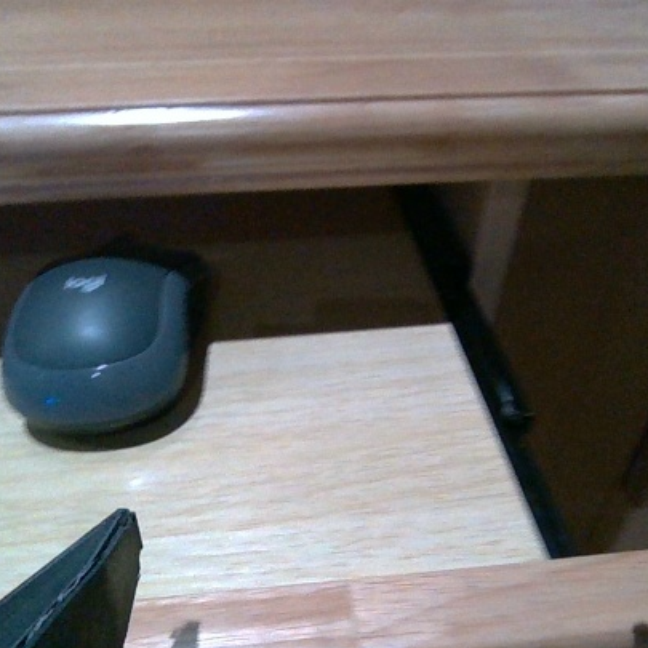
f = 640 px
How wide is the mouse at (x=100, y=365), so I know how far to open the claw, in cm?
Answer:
5.4 cm
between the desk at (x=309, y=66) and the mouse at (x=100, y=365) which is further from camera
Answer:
the desk
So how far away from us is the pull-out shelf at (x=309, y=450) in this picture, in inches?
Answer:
7.5 in
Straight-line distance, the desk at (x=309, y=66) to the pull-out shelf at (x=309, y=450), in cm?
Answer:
12.6 cm
